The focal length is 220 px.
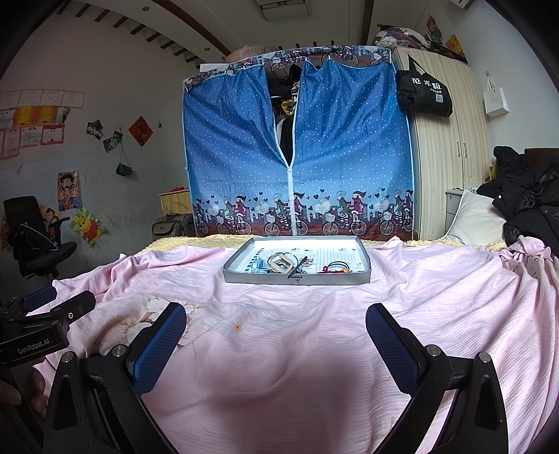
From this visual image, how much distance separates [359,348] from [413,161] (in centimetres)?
130.5

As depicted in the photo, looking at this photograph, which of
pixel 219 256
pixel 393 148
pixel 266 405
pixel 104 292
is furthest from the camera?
pixel 393 148

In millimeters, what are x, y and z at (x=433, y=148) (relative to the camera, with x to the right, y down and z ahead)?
(1006, -603, 1001)

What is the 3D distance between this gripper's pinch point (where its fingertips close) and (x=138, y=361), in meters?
0.089

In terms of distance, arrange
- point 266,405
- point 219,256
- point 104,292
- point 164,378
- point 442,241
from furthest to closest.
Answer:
point 442,241
point 219,256
point 104,292
point 164,378
point 266,405

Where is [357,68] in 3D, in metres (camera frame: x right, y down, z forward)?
(0.511, -1.101, 0.950)

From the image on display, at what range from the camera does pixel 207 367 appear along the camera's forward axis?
0.217m

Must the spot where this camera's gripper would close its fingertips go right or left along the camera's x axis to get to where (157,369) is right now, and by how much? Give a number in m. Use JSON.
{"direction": "left", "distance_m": 0.051}

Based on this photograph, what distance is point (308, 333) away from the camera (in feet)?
0.945

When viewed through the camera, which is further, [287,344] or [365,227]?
[365,227]

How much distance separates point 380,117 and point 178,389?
1.434 metres

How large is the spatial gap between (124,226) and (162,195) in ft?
2.459

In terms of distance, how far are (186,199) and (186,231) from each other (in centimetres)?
31.8

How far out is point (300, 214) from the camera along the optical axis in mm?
1285

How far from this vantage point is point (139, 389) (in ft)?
0.172

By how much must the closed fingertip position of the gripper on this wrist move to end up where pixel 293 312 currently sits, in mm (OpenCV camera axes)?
(30, 86, 240)

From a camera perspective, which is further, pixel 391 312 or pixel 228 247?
pixel 228 247

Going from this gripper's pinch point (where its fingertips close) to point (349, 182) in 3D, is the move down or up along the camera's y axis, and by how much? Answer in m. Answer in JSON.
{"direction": "up", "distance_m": 0.388}

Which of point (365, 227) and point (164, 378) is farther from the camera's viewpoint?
point (365, 227)

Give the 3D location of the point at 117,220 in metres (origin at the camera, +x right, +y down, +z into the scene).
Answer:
(-1.746, -0.252, 1.876)

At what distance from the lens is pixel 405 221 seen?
117.8 centimetres

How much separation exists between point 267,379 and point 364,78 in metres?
1.475

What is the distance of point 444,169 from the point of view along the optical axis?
101.4cm

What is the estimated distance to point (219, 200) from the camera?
55.80 inches

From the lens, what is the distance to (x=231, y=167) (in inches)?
52.29

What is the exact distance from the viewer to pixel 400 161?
106.1 cm

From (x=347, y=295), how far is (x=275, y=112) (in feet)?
4.210
